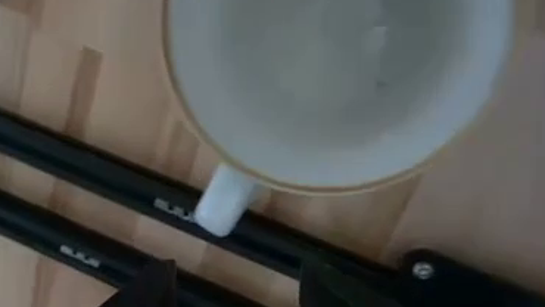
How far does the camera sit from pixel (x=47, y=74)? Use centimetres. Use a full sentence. In camera coordinates, pixel (x=47, y=74) has a depth of 28.3 cm.
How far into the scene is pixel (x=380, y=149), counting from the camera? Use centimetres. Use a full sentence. The distance from the camera to pixel (x=380, y=149) is 16.6 cm.
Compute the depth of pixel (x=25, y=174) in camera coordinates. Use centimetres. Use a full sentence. Seen from the camera, pixel (x=25, y=174) lies at a depth of 30.0 cm.
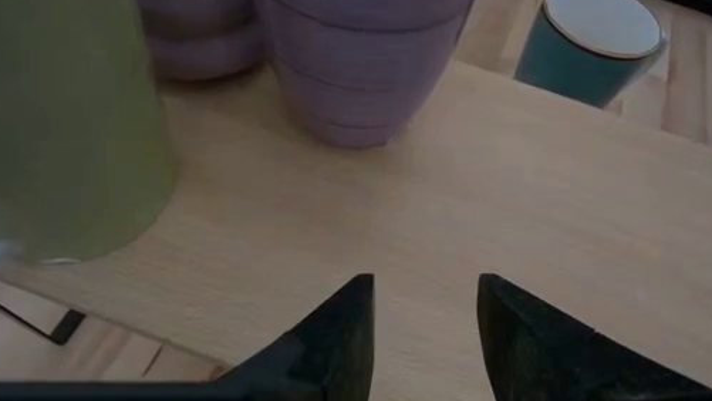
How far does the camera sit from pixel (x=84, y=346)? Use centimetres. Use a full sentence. In camera coordinates, pixel (x=84, y=346) has a depth of 32.0 cm.
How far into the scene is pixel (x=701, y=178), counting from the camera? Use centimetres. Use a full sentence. The distance from the camera to pixel (x=701, y=178) is 23.5 cm.
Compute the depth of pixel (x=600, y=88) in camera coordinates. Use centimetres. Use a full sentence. Seen from the camera, pixel (x=600, y=88) lies at a depth of 35.9 cm.
